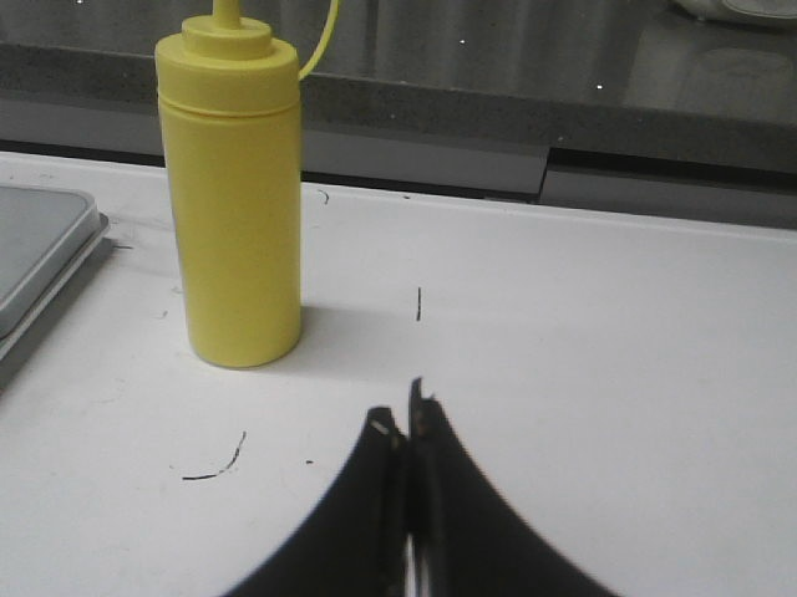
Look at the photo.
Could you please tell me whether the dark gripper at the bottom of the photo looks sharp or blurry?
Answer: Somewhat blurry
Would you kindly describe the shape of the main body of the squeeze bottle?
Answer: The main body of the bottle is roughly cylindrical.
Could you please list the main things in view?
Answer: Squeeze bottle, white surface, grey flat object, dark countertop, gripper fingers
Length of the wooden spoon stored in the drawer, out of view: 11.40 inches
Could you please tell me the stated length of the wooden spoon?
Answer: 11.40 inches
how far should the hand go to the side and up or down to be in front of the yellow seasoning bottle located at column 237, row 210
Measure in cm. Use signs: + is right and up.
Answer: -7.6, 0.4
